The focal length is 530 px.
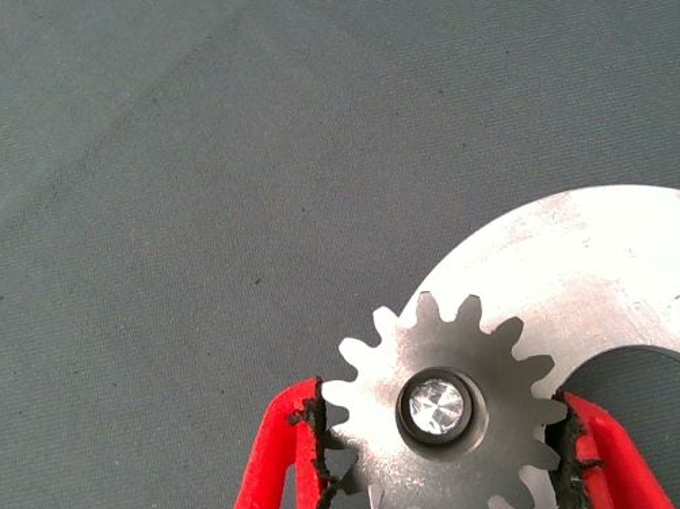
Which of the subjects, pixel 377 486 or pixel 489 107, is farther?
pixel 489 107

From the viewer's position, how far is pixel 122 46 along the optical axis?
0.17 metres

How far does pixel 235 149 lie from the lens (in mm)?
157

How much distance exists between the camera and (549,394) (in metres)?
0.12

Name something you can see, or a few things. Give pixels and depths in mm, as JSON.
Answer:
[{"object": "planetary gear", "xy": [443, 416], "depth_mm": 84}]

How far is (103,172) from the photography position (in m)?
0.16

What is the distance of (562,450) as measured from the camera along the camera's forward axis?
81 millimetres

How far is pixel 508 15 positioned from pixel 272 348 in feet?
0.40

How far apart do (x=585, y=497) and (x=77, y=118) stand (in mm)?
168

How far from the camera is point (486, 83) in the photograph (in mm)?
153

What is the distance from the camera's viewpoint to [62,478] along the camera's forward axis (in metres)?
0.14

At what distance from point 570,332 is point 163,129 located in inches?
5.03

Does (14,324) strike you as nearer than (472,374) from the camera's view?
No

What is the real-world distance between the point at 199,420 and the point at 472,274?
3.10 inches

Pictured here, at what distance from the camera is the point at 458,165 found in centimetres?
14.7

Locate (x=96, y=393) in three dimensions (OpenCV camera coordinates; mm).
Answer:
(-64, 37, 143)

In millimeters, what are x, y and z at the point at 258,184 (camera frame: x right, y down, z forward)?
(-23, -20, 153)
